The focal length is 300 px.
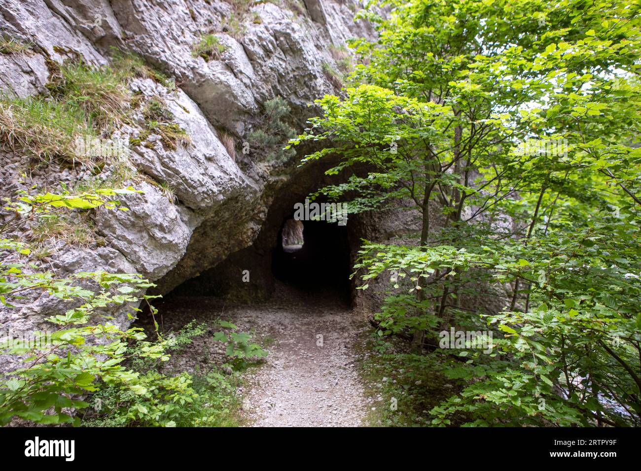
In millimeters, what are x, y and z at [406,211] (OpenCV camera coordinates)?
(2689, -747, 9438)

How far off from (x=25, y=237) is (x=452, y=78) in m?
6.18

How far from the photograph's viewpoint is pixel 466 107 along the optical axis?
4.46 meters

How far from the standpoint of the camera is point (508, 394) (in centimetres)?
264

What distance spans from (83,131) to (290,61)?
15.5 ft

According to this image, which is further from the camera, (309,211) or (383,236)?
(309,211)

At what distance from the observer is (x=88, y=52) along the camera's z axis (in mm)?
4703

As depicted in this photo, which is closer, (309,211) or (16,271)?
(16,271)

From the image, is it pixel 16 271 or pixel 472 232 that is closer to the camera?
pixel 16 271

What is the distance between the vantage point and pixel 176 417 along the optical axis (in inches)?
153

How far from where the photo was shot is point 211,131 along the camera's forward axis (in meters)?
5.86

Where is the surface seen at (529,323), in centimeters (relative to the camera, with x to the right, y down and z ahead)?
(179, 76, 258)

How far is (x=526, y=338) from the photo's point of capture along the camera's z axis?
2.60 meters

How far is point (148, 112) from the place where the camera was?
491 centimetres

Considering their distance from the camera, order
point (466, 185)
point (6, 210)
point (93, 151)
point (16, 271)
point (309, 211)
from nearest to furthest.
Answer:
point (16, 271) → point (6, 210) → point (93, 151) → point (466, 185) → point (309, 211)

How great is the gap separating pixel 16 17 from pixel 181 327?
5755 millimetres

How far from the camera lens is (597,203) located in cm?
512

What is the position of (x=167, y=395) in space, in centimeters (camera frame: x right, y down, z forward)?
(-202, 211, 399)

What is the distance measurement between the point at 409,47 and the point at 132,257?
17.9ft

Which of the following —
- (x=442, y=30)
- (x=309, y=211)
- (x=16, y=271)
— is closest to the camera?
(x=16, y=271)

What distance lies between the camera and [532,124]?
427cm

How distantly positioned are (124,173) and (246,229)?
11.4ft
